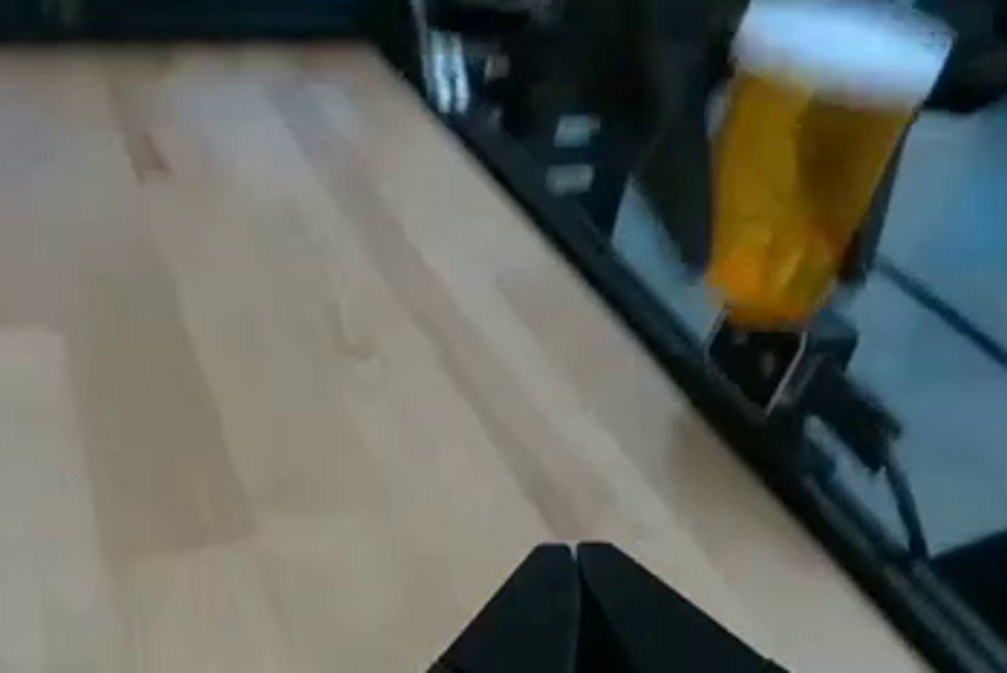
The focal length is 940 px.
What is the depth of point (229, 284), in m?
0.410
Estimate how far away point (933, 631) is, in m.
0.306
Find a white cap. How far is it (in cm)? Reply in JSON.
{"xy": [832, 36], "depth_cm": 21.2}
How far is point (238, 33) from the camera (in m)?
0.638
